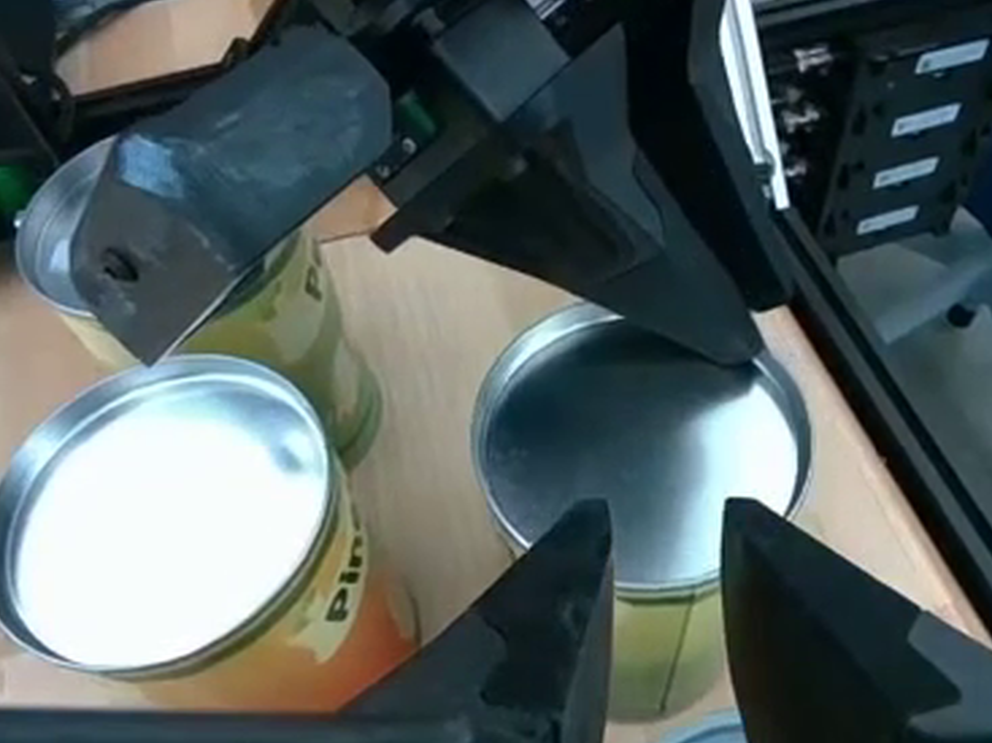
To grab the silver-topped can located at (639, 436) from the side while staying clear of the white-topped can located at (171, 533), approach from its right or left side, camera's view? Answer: right
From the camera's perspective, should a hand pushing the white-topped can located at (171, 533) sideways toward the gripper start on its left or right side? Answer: left
